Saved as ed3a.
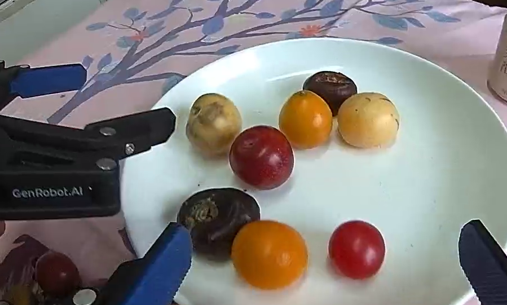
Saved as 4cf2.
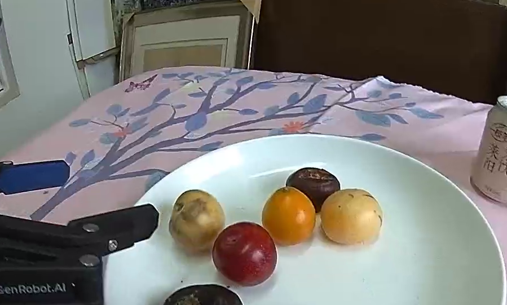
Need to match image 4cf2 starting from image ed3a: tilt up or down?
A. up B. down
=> A. up
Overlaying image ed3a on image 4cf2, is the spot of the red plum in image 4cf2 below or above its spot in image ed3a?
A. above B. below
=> B. below
